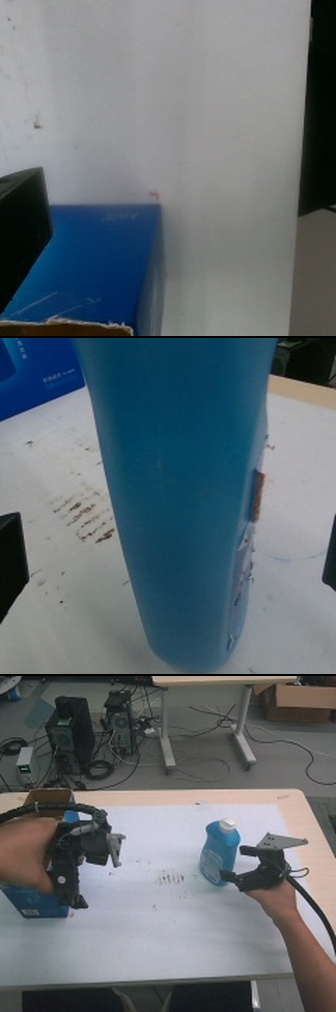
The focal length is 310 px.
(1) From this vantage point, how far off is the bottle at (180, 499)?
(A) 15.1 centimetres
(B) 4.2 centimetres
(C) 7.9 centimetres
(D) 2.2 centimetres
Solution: (C)
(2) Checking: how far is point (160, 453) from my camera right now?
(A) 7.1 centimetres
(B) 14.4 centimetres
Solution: (A)
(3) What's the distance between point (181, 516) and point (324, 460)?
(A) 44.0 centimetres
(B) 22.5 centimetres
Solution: (B)
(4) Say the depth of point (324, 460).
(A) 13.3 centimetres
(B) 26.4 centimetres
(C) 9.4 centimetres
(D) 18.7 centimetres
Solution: (B)
